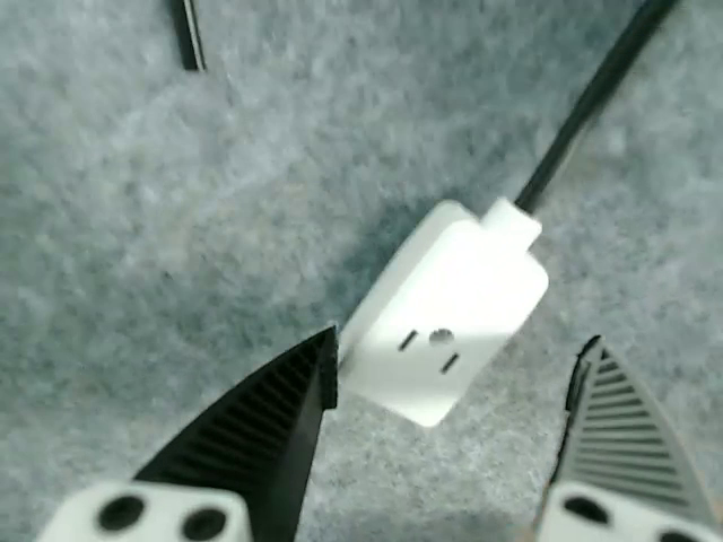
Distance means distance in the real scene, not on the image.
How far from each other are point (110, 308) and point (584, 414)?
115 millimetres

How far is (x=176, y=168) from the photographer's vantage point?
117mm

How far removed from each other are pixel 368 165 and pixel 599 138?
2.02 inches

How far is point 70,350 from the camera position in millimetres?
140

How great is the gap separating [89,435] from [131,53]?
0.110 metres

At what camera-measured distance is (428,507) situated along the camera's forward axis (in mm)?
167

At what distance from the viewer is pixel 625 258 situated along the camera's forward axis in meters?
0.127

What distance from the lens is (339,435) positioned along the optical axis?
0.503 feet

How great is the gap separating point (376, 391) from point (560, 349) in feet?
0.177

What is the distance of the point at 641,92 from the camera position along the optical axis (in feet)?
0.358

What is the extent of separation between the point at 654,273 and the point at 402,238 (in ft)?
0.210

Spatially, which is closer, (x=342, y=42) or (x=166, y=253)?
(x=342, y=42)

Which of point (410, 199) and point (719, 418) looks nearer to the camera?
point (410, 199)

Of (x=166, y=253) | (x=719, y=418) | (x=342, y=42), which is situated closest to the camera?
(x=342, y=42)

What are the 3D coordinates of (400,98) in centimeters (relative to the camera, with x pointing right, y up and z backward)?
(0.9, 3.8, -11.0)

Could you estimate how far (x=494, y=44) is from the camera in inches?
4.15

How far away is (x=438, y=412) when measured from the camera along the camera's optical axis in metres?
0.123

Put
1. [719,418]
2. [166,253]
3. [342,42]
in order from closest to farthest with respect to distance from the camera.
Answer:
[342,42] → [166,253] → [719,418]

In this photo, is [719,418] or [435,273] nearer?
[435,273]

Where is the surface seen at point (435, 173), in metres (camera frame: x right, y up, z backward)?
(0.017, 0.023, -0.118)

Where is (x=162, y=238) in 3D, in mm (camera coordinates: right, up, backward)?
(-49, 8, -125)

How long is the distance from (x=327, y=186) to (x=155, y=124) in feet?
0.131

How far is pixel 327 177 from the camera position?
0.118 meters
